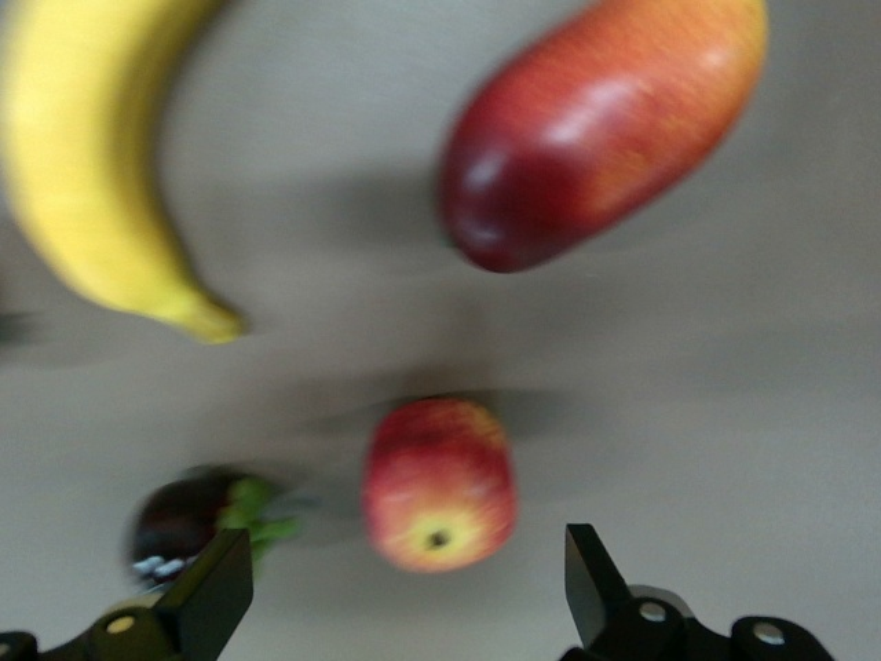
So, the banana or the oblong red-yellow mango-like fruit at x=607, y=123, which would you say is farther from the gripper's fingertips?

banana

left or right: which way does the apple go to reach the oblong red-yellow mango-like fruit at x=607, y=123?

right

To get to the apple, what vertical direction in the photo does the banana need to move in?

down

